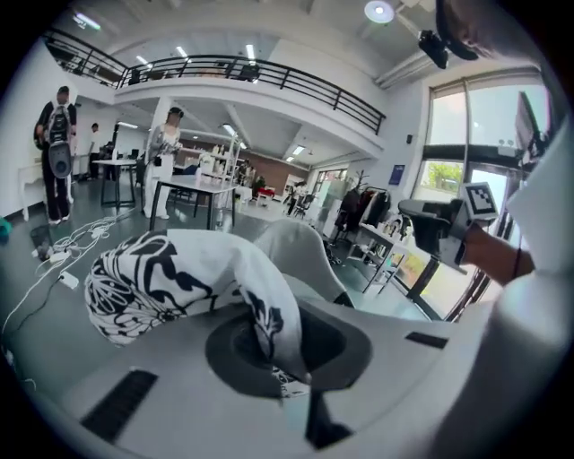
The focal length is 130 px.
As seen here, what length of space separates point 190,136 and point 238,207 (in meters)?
4.18

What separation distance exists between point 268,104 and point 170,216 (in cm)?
271.3

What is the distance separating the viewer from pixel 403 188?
194.2 centimetres

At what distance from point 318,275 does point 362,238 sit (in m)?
1.90

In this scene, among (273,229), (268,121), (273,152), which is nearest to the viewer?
(273,229)

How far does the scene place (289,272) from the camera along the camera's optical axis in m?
0.64

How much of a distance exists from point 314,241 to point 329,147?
442.2cm

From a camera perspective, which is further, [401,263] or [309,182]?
[309,182]

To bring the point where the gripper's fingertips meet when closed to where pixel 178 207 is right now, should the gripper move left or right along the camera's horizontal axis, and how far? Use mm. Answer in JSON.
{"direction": "left", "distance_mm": 2052}

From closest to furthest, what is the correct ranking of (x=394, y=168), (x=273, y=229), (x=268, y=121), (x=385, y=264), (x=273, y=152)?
(x=273, y=229)
(x=385, y=264)
(x=394, y=168)
(x=268, y=121)
(x=273, y=152)

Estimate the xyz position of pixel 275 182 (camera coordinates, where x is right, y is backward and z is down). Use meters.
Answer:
(-0.373, -5.545, -2.009)

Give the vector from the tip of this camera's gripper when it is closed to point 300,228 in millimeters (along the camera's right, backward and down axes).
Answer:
(64, -521, -61)

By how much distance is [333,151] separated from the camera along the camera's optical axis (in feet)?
13.50

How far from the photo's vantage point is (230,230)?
6.732 ft

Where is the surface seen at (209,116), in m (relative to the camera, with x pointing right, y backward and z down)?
(-2.329, -3.155, -3.509)

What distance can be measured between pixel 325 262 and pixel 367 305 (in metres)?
1.26

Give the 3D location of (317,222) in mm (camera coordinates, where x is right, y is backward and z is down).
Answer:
(1017, -4060, -214)

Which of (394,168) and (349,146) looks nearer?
(394,168)

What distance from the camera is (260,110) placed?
2246 mm

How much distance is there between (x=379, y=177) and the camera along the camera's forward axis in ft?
8.34

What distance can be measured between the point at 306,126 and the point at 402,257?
3.39m

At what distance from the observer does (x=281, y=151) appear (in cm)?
497.3

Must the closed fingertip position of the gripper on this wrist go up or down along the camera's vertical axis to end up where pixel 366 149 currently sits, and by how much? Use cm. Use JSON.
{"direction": "up", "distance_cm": 190.3}

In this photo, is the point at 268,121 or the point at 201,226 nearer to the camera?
the point at 201,226

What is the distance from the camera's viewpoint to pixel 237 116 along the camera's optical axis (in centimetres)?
299.7

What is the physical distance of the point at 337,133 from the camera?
7.875ft

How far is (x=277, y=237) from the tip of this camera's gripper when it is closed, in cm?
50.6
